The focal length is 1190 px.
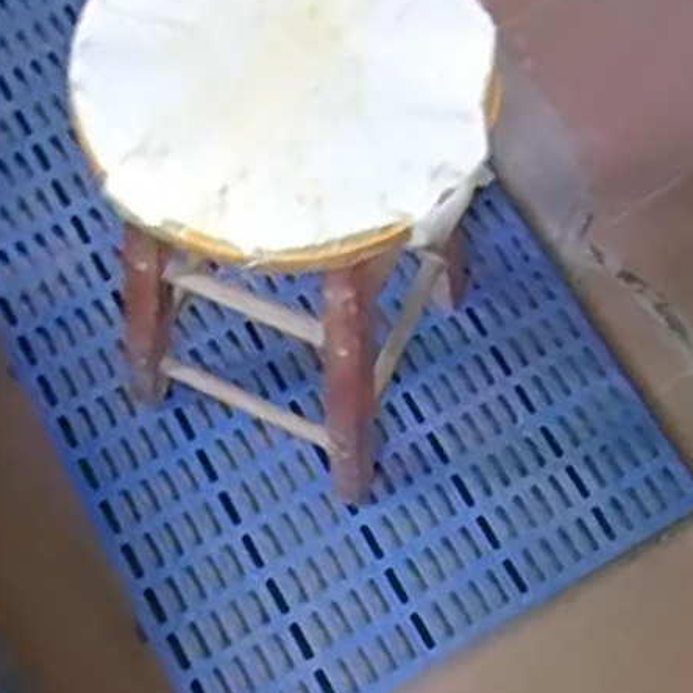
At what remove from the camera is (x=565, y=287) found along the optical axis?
1395 millimetres

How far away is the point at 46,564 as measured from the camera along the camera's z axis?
1602mm

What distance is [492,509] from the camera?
1.305m

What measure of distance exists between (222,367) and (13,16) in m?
0.566

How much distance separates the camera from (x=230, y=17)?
0.804 m

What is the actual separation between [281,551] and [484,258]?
422mm

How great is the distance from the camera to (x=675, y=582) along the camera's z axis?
1.306 metres

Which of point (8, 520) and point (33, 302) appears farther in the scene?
point (8, 520)

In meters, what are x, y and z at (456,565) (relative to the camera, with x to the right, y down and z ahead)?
(0.120, 0.238, 1.289)

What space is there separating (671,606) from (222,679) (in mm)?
494

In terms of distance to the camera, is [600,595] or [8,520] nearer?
[600,595]

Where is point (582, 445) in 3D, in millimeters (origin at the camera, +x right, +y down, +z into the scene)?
(267, 112, 1331)

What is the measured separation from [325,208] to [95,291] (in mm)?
687

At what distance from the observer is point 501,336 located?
1379mm

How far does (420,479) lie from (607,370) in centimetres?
25.6

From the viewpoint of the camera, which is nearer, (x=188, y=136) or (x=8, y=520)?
(x=188, y=136)

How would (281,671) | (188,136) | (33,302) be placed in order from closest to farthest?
(188,136) < (281,671) < (33,302)

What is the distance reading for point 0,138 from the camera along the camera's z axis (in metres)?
1.482

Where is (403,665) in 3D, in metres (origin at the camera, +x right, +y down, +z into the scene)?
(0.060, 0.336, 1.254)

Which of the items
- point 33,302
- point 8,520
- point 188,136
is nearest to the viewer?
point 188,136

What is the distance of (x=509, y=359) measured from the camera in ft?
4.492

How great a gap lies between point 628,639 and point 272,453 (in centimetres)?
43.9

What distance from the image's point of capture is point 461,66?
2.607 feet
